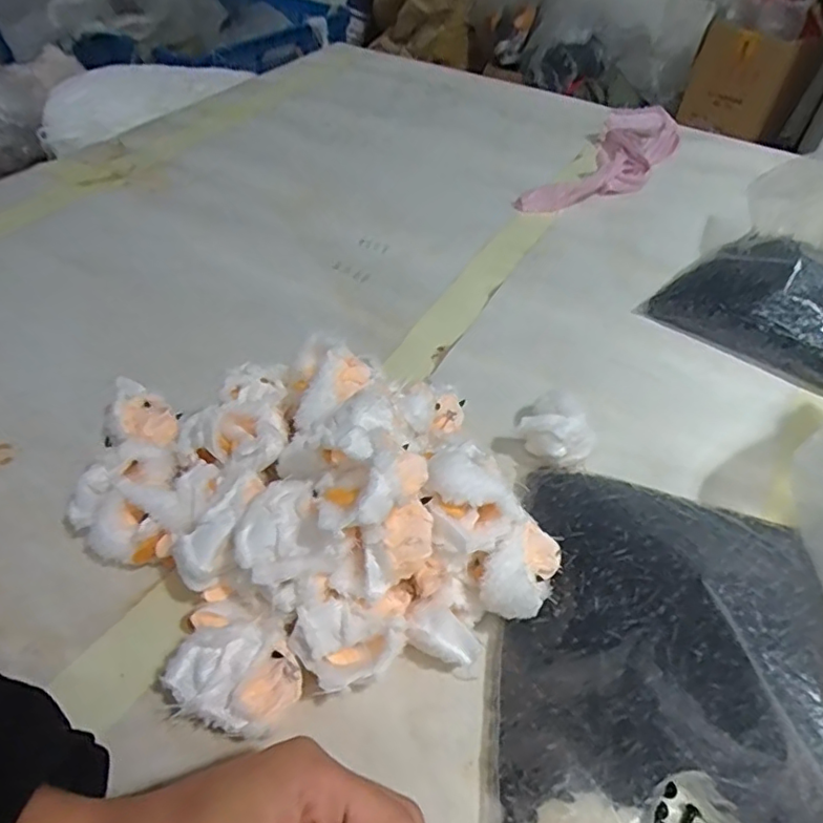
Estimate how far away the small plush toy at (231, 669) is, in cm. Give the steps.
Opposite edges: (178, 646), (299, 698)
Real size: about 6.8 cm
Apparent size = sqrt((299 - 178)^2 + (698 - 646)^2) = 132 px
Focal length: about 600 px
Depth = focal length * real size / apparent size = 600 * 6.8 / 132 = 30.9 cm
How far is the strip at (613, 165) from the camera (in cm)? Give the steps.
Opposite edges: (538, 213), (658, 106)
Real size: about 20.1 cm
Apparent size = sqrt((658 - 538)^2 + (213 - 106)^2) = 161 px
Depth = focal length * real size / apparent size = 600 * 20.1 / 161 = 74.9 cm
